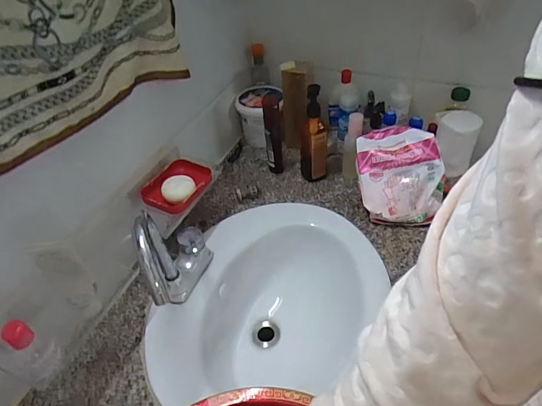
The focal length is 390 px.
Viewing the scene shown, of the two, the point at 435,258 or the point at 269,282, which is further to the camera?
the point at 269,282

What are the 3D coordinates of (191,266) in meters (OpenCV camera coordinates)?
(-0.152, 0.123, 0.748)

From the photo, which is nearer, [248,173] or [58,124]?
[58,124]

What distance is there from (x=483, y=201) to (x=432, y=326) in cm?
8.9

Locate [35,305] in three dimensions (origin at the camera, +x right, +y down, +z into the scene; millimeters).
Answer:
(-349, 152, 577)

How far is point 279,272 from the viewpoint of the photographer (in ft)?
2.847

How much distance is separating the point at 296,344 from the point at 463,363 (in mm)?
619

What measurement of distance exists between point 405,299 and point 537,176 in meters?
0.125

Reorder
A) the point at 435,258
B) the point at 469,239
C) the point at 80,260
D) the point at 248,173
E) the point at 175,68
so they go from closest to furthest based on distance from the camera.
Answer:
the point at 469,239 < the point at 435,258 < the point at 80,260 < the point at 175,68 < the point at 248,173

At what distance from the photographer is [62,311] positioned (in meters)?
0.591

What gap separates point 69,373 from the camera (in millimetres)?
662

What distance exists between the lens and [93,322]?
616mm

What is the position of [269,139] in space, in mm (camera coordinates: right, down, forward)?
(-3, -164, 999)

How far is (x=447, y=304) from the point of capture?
0.261m

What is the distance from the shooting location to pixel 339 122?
41.46 inches

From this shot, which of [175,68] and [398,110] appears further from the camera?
[398,110]

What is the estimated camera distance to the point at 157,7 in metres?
0.728

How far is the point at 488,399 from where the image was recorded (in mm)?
271

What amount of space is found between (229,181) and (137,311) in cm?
41.5

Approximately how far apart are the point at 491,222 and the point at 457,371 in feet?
0.343

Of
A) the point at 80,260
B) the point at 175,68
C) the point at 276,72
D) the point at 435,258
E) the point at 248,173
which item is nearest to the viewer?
the point at 435,258

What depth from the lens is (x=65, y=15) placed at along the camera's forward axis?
56.7 centimetres

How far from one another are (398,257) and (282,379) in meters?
0.345
